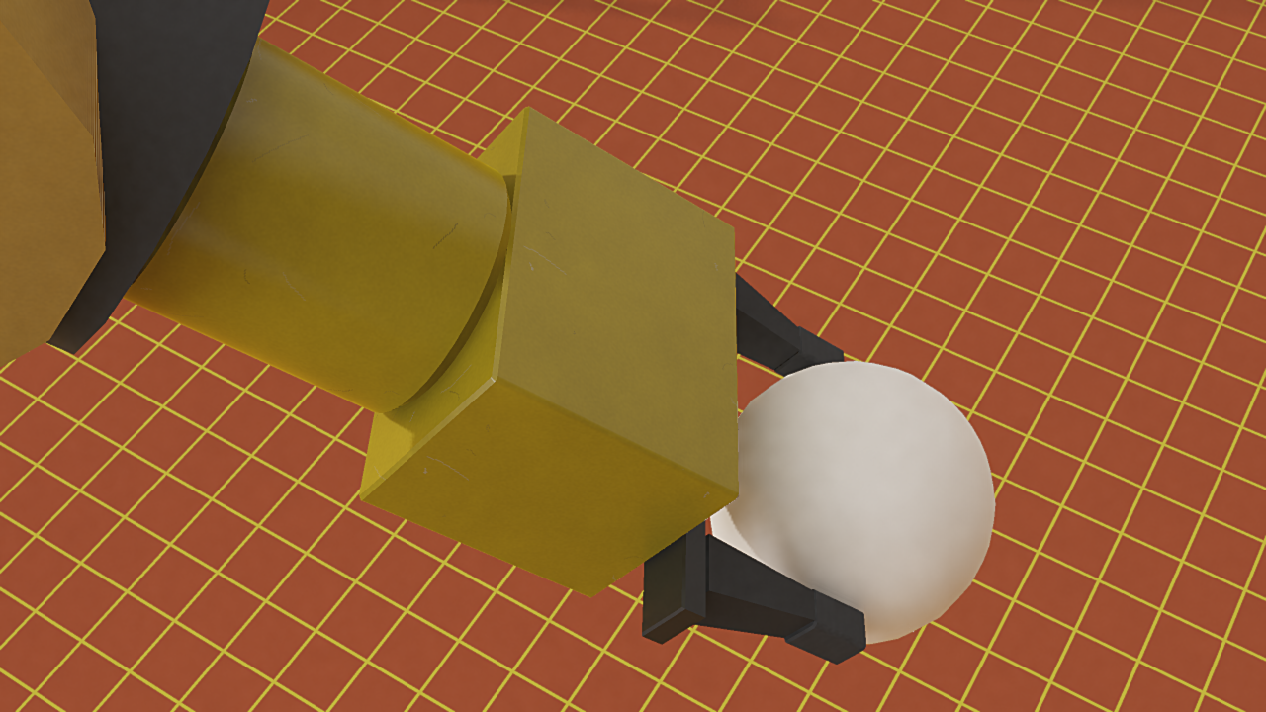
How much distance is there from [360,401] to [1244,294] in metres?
0.493

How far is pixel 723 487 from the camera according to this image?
286 millimetres

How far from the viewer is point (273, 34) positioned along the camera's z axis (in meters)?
0.780

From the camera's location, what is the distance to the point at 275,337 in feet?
0.890

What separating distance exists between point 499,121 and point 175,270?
0.488 metres

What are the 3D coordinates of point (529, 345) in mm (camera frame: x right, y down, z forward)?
(-19, -2, 272)

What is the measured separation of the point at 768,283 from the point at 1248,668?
254 mm

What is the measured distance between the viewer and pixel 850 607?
32.3cm

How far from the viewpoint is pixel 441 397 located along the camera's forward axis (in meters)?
0.278

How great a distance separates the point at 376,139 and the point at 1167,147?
1.782 ft

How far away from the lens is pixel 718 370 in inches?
11.97

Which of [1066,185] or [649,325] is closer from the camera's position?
[649,325]

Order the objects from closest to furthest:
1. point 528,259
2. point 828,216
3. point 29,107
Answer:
point 29,107
point 528,259
point 828,216

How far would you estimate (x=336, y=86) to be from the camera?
27.6 centimetres

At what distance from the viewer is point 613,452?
27.7 centimetres

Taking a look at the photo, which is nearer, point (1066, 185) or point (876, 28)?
point (1066, 185)

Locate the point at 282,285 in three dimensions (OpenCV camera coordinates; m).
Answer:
(-0.062, -0.013, 0.263)
